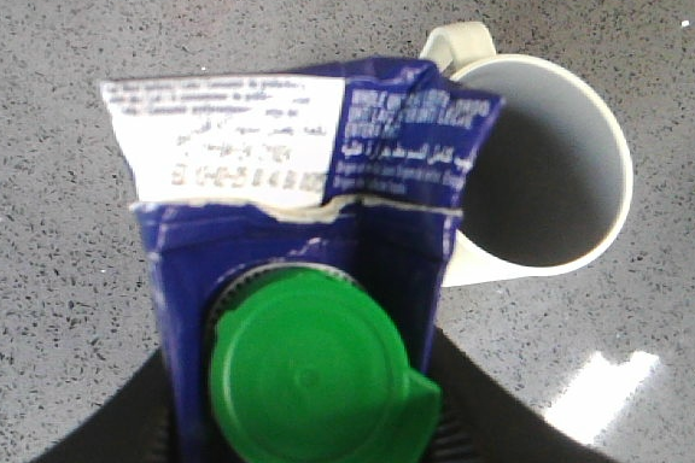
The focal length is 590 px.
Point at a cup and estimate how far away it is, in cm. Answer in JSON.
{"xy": [548, 193], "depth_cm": 25.6}
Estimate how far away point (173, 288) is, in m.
0.083
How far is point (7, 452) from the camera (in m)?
0.260
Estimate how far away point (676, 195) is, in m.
0.328
